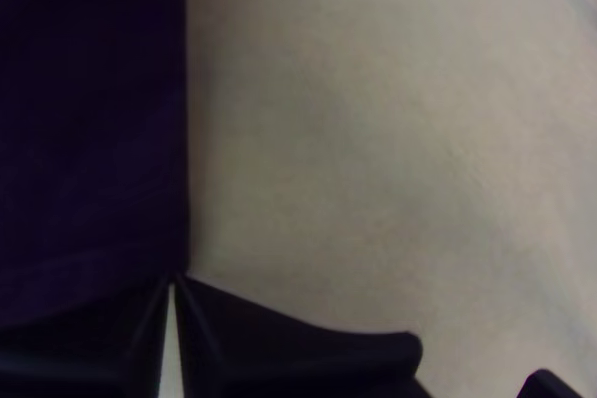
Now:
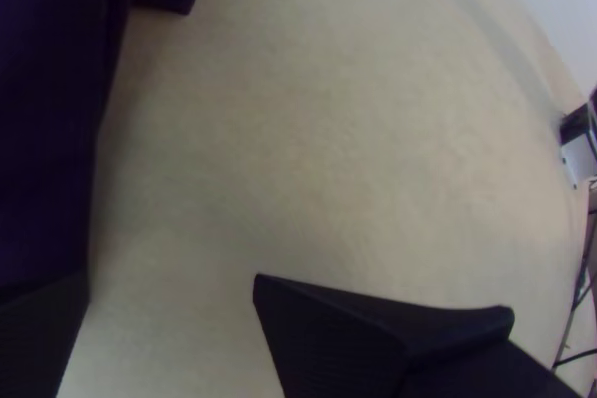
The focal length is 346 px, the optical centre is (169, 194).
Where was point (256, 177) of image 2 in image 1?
[352, 90]
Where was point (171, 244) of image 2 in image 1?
[278, 171]
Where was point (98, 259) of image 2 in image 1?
[199, 201]
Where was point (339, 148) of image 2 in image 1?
[423, 55]
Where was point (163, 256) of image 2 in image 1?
[272, 186]
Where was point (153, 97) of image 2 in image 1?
[225, 28]
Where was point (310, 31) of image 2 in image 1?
out of view
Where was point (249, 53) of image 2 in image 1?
out of view
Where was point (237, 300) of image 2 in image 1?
[360, 224]
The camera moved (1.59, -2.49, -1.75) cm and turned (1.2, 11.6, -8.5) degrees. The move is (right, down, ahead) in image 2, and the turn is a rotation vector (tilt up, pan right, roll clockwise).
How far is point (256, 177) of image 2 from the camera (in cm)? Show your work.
Match in image 1: (352, 90)
Lens distortion: too large to triangulate
Estimated depth ≈ 16.7 cm
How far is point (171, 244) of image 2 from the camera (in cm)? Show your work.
Match in image 1: (278, 171)
Lens distortion: small
With the camera's turn undone = (278, 171) rotated by (-1.2, -11.6, 8.5) degrees = (206, 190)
Shift in y = 190 - 244 = -54 px
Pixels from centre = 190 - 194 = -4 px
Depth = (focal length × move down - pixels from centre × move ahead) / shift = (346 × (-2.49) - (-4) × (-1.75)) / (-54) = (-861.54 - 7) / (-54) = -868.54 / (-54) = 16.1 cm
